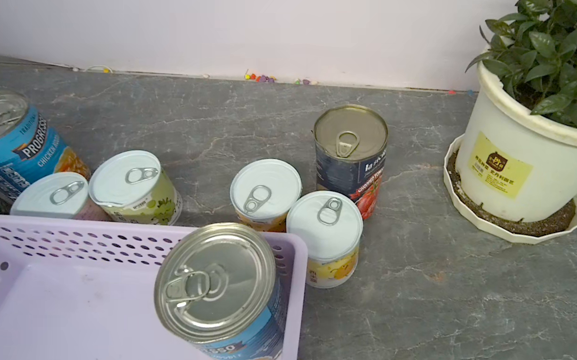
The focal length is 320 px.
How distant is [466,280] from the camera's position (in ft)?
1.03

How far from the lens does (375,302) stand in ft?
1.02

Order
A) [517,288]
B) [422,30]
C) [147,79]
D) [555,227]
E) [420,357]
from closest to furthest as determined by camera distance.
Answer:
1. [420,357]
2. [517,288]
3. [555,227]
4. [422,30]
5. [147,79]

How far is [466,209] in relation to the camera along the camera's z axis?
1.142ft

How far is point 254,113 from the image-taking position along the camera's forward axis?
51.5cm

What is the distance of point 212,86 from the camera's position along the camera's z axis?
565mm

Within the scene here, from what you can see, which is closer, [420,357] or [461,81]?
[420,357]

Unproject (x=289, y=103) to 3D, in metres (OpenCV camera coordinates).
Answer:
(0.006, -0.112, 0.522)

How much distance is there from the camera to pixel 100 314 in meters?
0.34

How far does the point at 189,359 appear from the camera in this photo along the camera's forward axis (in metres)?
0.30

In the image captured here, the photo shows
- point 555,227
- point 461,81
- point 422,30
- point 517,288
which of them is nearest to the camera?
point 517,288

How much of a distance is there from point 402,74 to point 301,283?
1.267 feet

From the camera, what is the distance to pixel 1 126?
0.37m

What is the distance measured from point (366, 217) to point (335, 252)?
3.91 inches

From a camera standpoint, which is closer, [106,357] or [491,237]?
[106,357]

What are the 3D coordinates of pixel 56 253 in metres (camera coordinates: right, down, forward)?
(-0.243, 0.075, 0.362)

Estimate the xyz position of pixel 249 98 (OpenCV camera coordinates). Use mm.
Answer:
(-59, -121, 540)

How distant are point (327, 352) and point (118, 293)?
0.23m

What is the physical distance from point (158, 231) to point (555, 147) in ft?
1.17

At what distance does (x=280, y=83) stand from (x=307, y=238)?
1.069ft

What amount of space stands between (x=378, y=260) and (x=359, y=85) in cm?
30.2

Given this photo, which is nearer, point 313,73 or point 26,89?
point 313,73

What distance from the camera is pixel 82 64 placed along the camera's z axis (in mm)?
636
